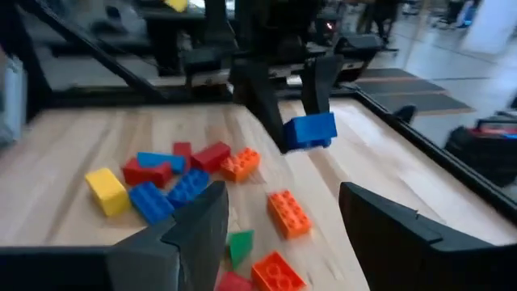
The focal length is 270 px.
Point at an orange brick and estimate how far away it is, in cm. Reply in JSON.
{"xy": [292, 221], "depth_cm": 31.6}
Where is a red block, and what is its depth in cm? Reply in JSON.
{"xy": [207, 160], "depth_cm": 39.0}
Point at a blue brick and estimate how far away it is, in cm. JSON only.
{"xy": [151, 204], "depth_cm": 32.2}
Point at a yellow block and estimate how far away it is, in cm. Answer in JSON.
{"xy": [110, 193], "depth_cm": 32.2}
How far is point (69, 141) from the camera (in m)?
0.459
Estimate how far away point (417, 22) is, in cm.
544.5
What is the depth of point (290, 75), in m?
0.255
